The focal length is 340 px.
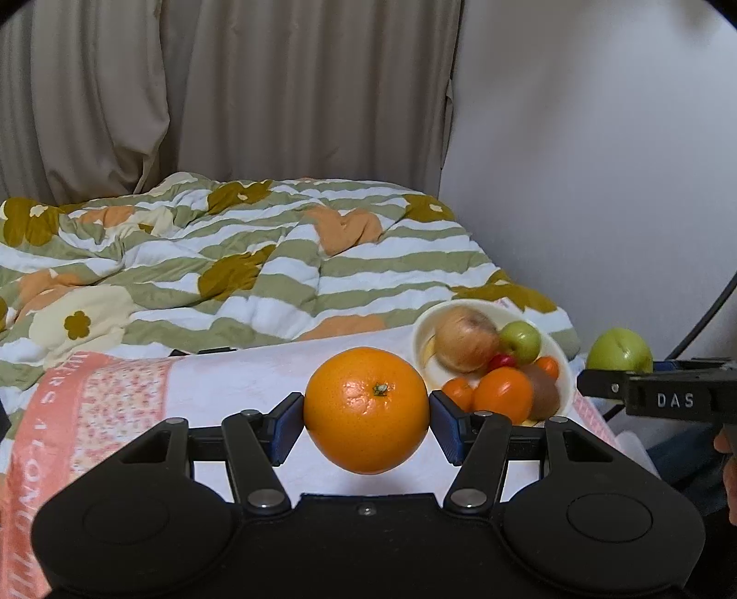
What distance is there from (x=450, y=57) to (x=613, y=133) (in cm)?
80.1

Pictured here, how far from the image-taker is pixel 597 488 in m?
0.06

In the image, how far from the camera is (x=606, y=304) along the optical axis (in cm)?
72.8

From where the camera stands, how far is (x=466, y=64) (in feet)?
3.31

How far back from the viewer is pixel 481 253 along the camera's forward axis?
0.94 meters

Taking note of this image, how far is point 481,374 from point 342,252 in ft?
1.98

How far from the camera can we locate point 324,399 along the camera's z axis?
134 mm

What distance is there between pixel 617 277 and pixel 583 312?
15.4 centimetres

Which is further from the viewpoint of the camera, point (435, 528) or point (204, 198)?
point (204, 198)

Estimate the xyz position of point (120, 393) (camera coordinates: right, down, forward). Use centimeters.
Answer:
(-26.6, 7.8, 29.5)

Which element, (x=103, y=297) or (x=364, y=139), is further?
(x=364, y=139)

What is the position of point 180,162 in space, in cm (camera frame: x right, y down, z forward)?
(-73.7, -62.4, 110.8)

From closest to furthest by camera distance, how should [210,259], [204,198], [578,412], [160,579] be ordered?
[160,579] → [578,412] → [210,259] → [204,198]

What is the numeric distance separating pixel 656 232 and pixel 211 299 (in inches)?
39.81

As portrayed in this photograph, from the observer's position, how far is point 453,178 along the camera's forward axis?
128.2cm

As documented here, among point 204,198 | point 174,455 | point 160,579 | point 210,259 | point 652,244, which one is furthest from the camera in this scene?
point 204,198

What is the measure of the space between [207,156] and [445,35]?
3.497 ft

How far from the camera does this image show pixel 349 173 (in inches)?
55.46

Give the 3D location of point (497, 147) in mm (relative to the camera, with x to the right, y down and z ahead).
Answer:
(441, -588, 1002)

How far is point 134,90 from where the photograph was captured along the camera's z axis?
2.500ft

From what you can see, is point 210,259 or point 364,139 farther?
point 364,139

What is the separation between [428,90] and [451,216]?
58.3 cm

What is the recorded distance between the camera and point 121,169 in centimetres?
97.6
